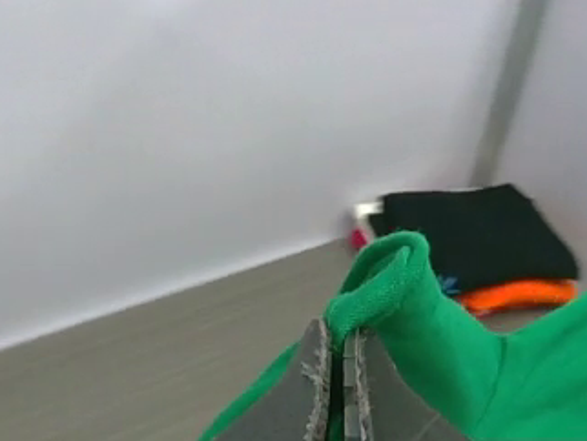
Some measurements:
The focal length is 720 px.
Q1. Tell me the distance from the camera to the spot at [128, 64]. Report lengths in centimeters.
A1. 80.2

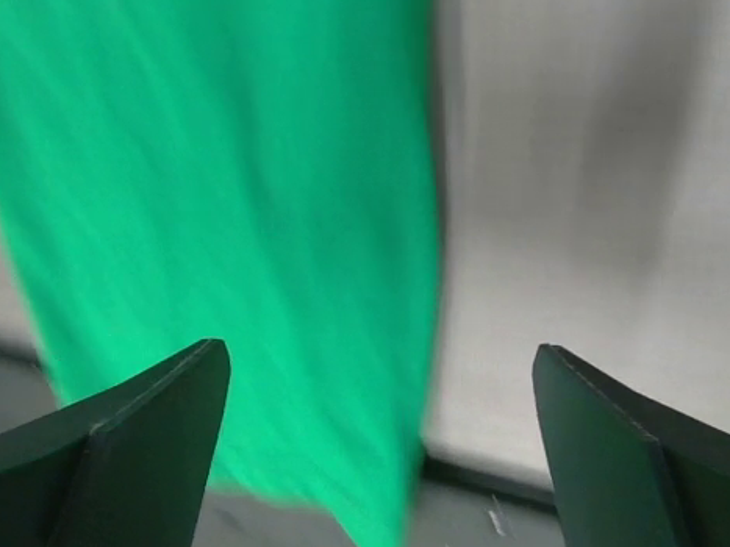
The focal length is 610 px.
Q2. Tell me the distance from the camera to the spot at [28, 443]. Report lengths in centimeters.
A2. 8.6

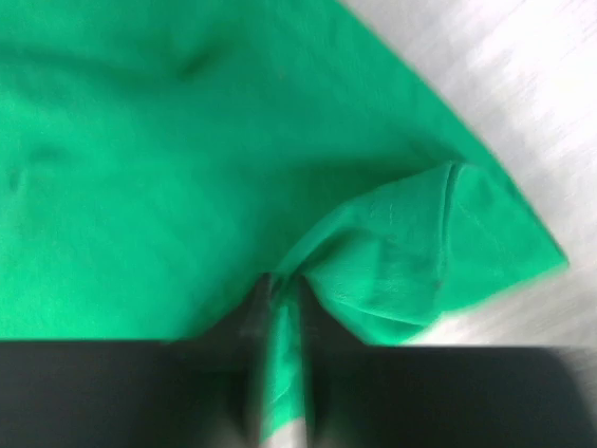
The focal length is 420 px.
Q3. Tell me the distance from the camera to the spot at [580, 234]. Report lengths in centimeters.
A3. 18.1

